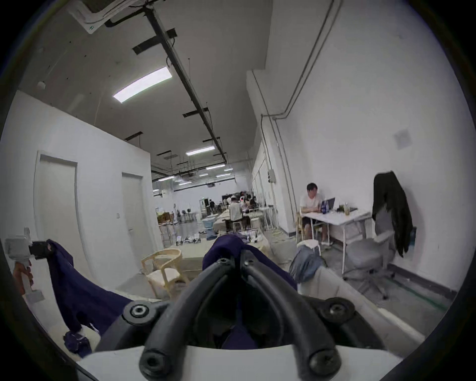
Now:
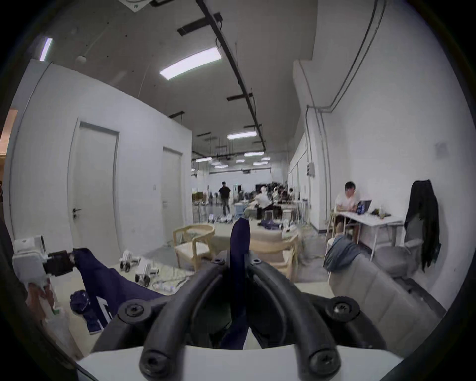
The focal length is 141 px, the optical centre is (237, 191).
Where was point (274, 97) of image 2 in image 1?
[230, 108]
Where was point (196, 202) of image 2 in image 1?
[164, 223]
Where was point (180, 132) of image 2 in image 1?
[138, 155]
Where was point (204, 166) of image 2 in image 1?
[168, 185]
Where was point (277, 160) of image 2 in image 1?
[240, 170]
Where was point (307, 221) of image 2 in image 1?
[276, 226]
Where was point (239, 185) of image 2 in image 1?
[206, 199]
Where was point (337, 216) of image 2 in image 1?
[303, 218]
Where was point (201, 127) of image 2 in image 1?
[160, 147]
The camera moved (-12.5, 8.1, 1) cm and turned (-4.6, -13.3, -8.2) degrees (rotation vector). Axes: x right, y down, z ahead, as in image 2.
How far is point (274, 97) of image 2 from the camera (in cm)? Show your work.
Match in image 1: (230, 108)
Lens distortion: too large to triangulate
Depth by eye: about 525.0 cm
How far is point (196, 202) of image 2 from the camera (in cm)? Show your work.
Match in image 1: (164, 223)
Lens distortion: too large to triangulate
Depth by eye: about 670.5 cm
